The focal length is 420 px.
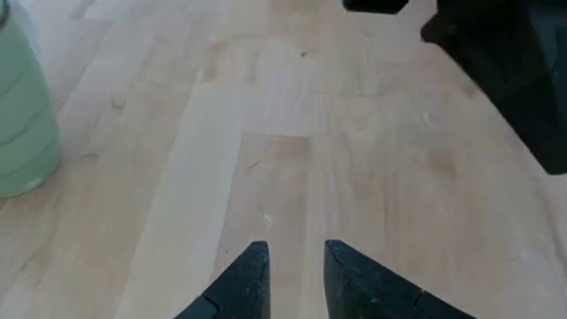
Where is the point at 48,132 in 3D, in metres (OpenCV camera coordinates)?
(-0.142, -0.016, 0.241)

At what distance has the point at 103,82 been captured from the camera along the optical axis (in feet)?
1.061

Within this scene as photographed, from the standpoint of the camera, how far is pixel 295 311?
20.9cm

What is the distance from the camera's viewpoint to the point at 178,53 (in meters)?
0.349

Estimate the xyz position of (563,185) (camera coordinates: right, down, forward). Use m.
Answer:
(0.172, 0.016, 0.266)

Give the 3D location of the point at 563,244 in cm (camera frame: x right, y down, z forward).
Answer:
(15.6, 4.8, 23.9)

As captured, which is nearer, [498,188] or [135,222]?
[135,222]

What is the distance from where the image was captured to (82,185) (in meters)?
0.258

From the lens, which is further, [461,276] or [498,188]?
[498,188]

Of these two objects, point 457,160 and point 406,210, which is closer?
point 406,210

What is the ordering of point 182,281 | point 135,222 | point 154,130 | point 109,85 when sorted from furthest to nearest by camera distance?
1. point 109,85
2. point 154,130
3. point 135,222
4. point 182,281

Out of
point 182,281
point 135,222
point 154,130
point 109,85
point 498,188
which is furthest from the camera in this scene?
point 109,85

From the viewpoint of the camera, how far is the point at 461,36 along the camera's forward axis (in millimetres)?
185

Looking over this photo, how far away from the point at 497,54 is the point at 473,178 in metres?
0.115

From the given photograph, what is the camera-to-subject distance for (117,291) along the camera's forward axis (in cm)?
21.3

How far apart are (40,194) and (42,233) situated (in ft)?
0.103

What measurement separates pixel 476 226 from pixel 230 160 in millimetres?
154

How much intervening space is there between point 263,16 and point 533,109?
274 millimetres

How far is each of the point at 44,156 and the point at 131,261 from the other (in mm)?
88

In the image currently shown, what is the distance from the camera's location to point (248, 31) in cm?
36.9

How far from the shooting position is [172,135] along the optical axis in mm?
287

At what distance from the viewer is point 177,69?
1.096ft

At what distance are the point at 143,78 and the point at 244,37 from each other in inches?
3.74
